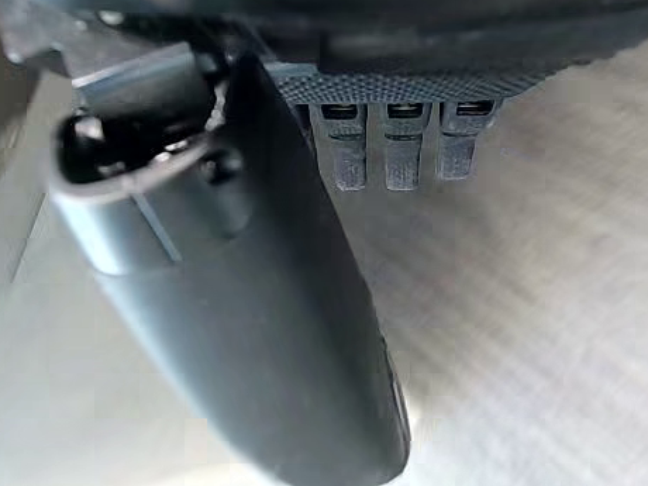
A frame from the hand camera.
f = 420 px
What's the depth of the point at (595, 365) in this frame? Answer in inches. 21.7 in
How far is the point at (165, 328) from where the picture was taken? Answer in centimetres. 5.5 cm
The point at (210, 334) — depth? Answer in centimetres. 5.5 cm
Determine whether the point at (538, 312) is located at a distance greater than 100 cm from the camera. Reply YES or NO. NO
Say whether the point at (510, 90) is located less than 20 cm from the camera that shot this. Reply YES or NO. YES
